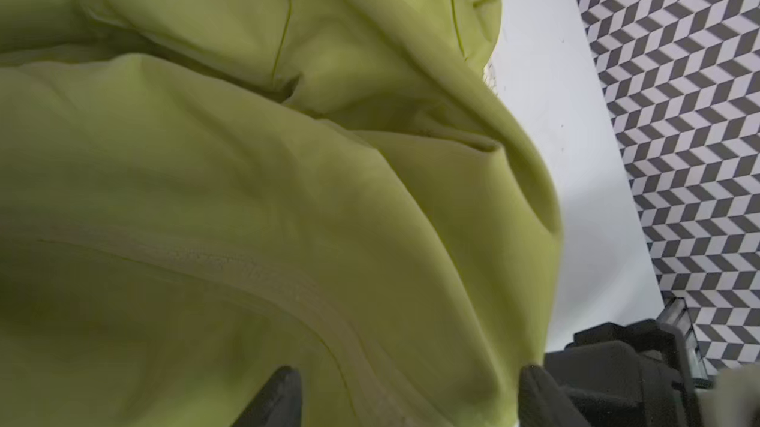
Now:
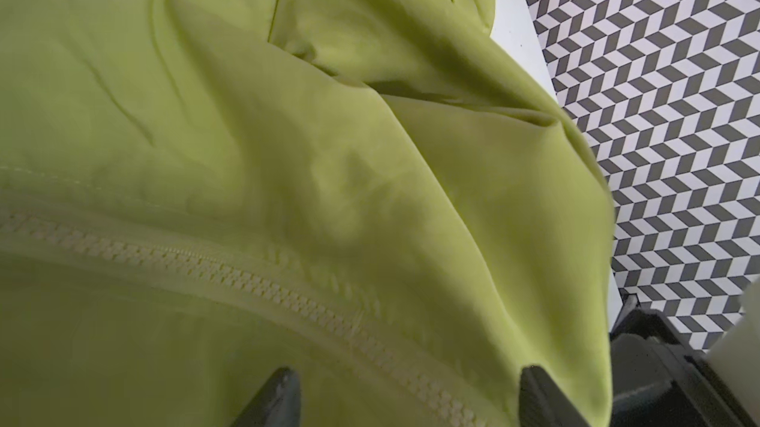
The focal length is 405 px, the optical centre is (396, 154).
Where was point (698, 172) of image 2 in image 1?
[724, 181]
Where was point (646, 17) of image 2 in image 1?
[675, 21]
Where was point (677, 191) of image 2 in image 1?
[701, 200]
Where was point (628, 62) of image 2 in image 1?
[655, 66]
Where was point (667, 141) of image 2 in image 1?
[693, 148]
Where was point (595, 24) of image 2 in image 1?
[623, 27]
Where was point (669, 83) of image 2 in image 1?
[697, 89]
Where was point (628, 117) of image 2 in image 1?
[653, 123]
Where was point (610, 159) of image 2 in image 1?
[633, 164]
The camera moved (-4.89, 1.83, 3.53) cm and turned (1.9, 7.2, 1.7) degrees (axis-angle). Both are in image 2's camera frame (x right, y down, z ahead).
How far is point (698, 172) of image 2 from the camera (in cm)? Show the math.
Match in image 1: (724, 181)
Lens distortion: small
With the camera's turn undone = (724, 181) rotated by (-1.9, -7.2, -1.7) degrees = (649, 183)
Parallax in x = 649 - 698 = -49 px
Pixels from centre = 649 - 396 = 253 px
Depth = (focal length * move right - pixels from centre * move ahead) / parallax = (405 * (-4.89) - 253 * 3.53) / (-49) = (-1980.45 - 893.09) / (-49) = -2873.54 / (-49) = 58.6 cm
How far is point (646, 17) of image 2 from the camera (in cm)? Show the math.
Match in image 1: (675, 21)
Lens distortion: small
With the camera's turn undone = (675, 21) rotated by (-1.9, -7.2, -1.7) degrees = (600, 38)
Parallax in x = 600 - 646 = -46 px
Pixels from centre = 600 - 396 = 204 px
Depth = (focal length * move right - pixels from centre * move ahead) / parallax = (405 * (-4.89) - 204 * 3.53) / (-46) = (-1980.45 - 720.12) / (-46) = -2700.57 / (-46) = 58.7 cm
